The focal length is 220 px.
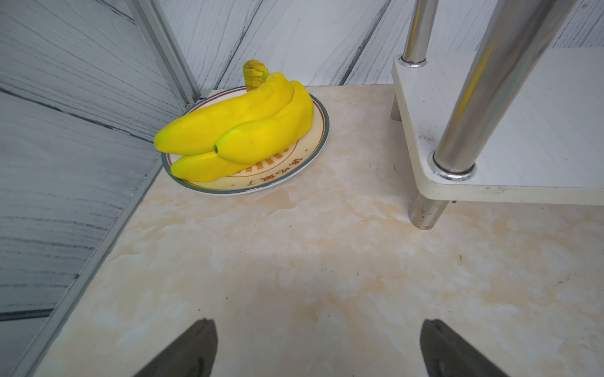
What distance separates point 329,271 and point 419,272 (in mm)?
72

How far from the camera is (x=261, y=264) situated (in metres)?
0.190

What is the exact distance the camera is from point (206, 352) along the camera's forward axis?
0.084 meters

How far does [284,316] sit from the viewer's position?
0.535 feet

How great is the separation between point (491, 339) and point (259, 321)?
16.2cm

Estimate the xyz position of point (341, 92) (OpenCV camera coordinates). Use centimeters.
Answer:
(6.2, -13.8, 34.8)

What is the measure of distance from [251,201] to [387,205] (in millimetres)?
137

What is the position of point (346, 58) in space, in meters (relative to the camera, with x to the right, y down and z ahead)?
(0.072, -0.191, 0.358)

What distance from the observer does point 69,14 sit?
26.0 centimetres

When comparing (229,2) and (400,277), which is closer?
(400,277)

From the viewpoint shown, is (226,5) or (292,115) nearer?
(292,115)

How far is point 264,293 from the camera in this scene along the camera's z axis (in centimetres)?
17.5

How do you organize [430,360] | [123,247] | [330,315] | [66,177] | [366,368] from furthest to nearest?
[66,177] > [123,247] > [330,315] > [366,368] > [430,360]

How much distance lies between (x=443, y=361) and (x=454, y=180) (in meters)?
0.106

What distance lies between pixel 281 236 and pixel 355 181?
9.7 centimetres

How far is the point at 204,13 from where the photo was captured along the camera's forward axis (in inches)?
13.60

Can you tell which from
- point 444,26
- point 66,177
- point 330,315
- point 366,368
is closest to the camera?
point 366,368

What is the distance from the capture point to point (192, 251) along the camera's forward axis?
204 mm

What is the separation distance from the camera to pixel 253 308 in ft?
0.555

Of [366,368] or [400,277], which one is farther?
[400,277]

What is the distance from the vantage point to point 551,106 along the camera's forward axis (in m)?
0.183

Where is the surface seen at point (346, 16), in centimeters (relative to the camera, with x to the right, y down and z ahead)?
(6.3, -22.7, 32.4)

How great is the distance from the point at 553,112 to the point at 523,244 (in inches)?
4.19
